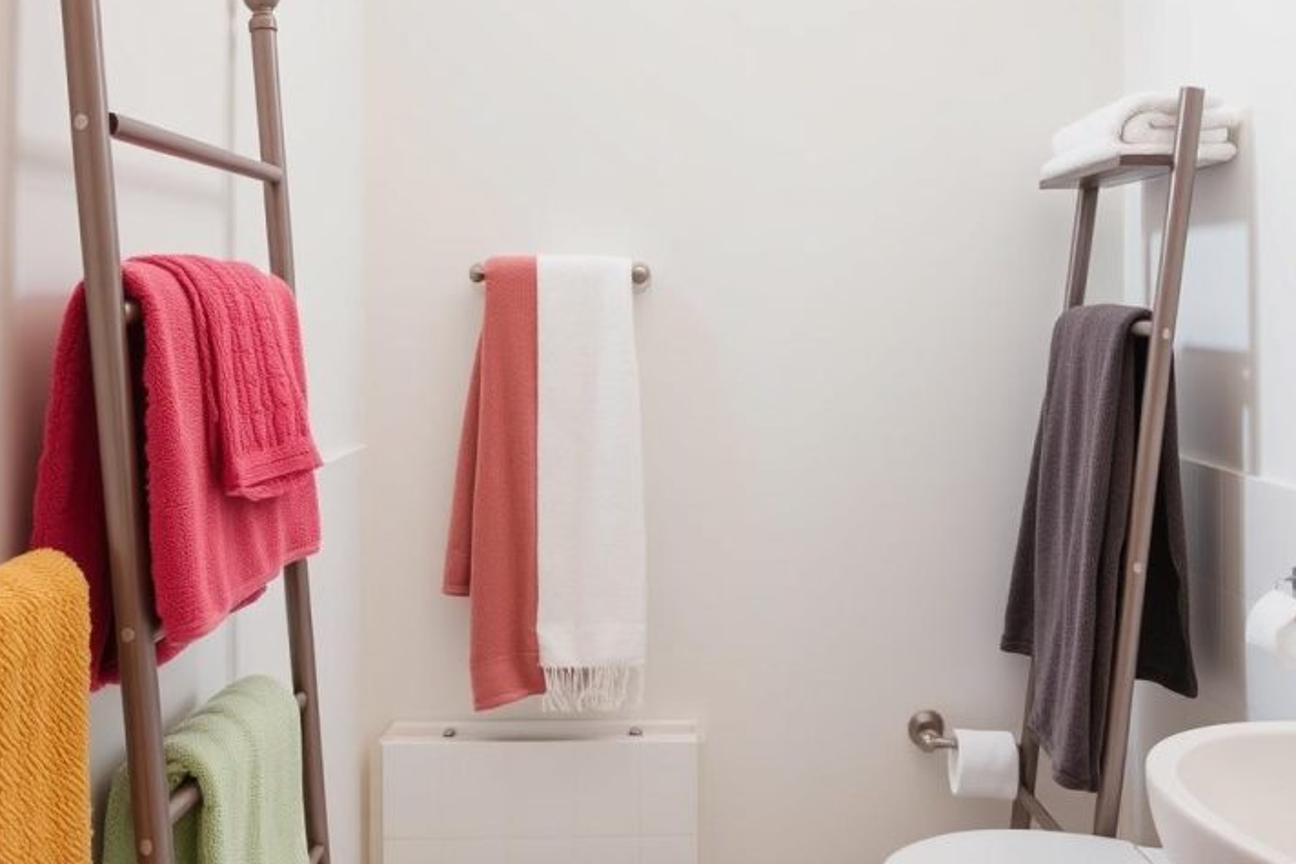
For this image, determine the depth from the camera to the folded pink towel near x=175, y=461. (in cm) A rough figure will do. 152 centimeters
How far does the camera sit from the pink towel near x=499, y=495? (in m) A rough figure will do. 2.48 meters
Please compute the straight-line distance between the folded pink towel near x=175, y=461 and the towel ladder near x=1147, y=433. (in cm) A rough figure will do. 131 centimeters
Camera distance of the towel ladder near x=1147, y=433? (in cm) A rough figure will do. 214 centimeters
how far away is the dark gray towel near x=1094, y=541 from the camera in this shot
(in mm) 2175 millimeters
